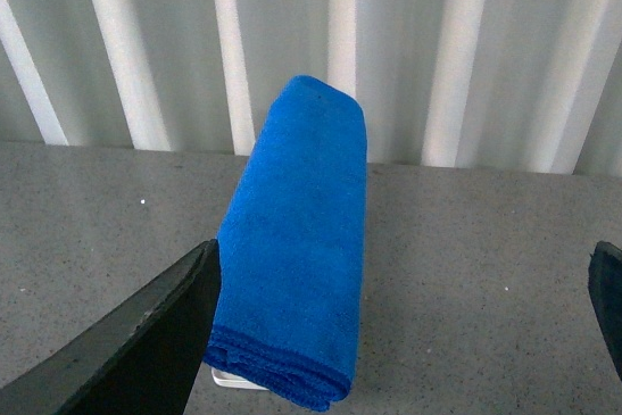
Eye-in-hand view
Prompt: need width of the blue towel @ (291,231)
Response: 11.0 cm

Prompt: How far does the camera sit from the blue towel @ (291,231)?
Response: 32.9 cm

